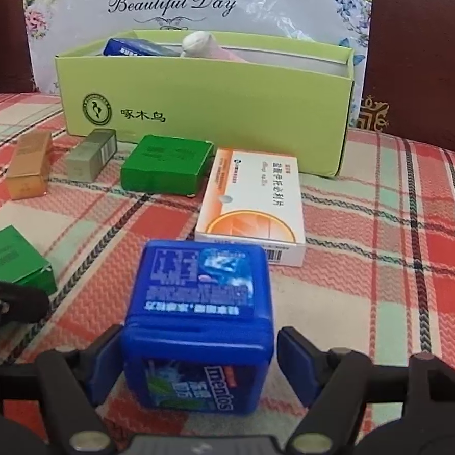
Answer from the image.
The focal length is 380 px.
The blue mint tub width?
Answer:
47 mm
